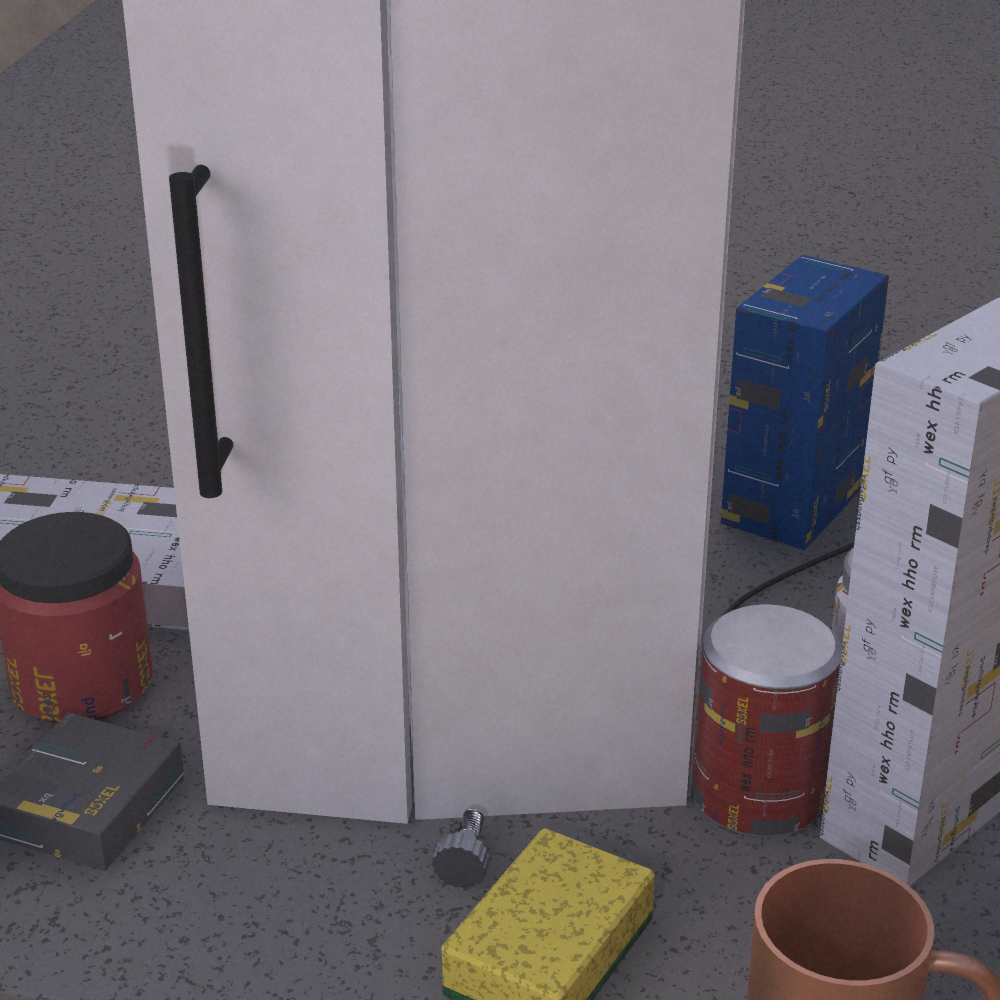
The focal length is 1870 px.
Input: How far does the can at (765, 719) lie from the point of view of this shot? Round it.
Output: 39 inches.
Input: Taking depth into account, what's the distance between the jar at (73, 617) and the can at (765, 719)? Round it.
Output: 16 inches.
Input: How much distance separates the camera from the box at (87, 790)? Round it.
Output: 40 inches.
